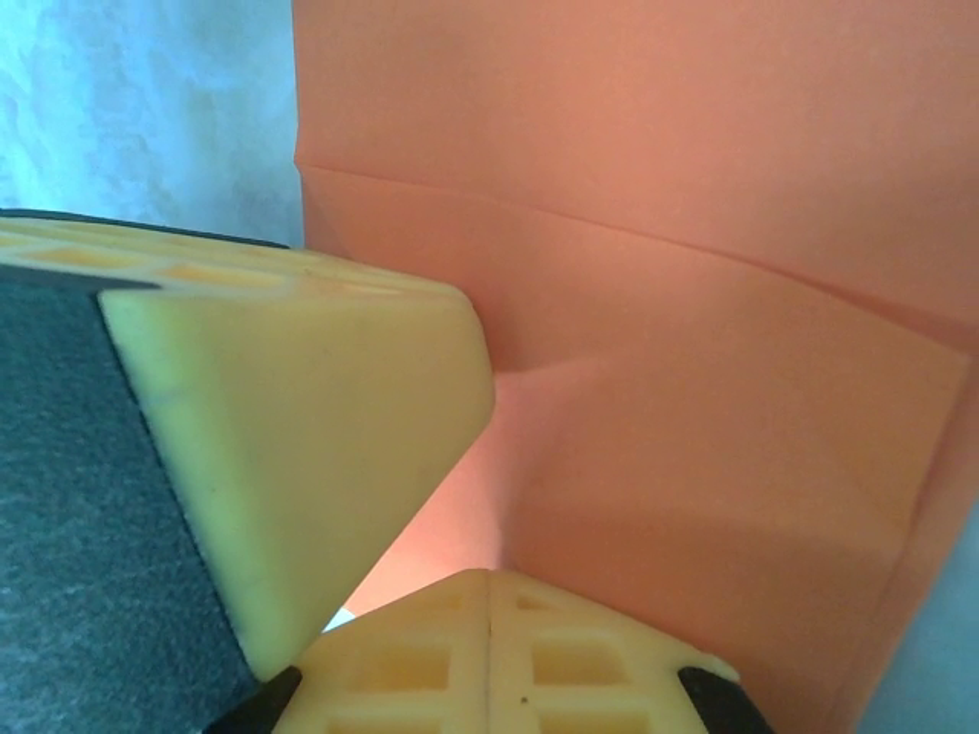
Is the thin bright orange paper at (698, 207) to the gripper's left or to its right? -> Right
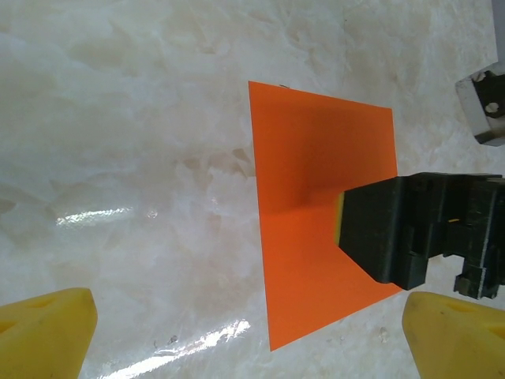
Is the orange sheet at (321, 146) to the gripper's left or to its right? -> Right
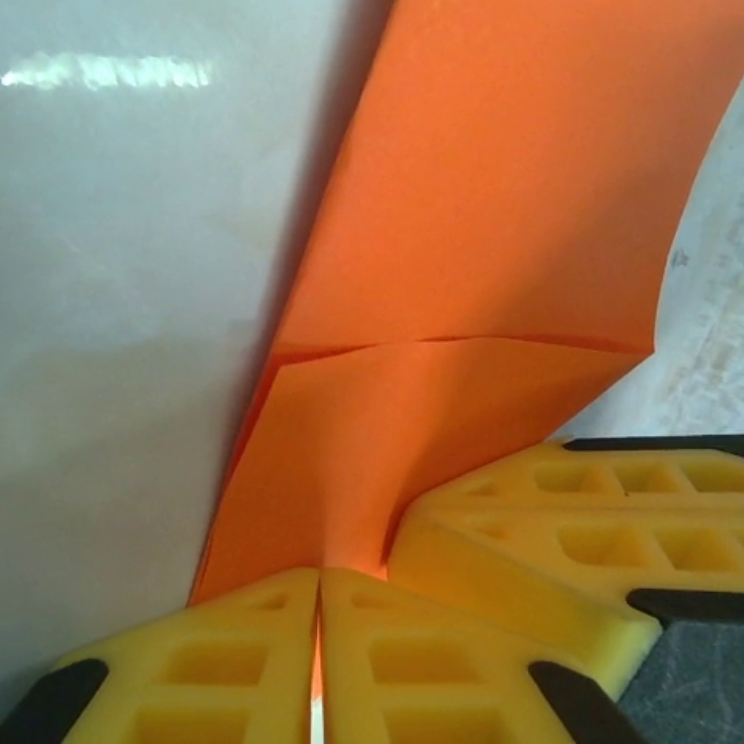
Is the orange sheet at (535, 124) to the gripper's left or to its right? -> Right
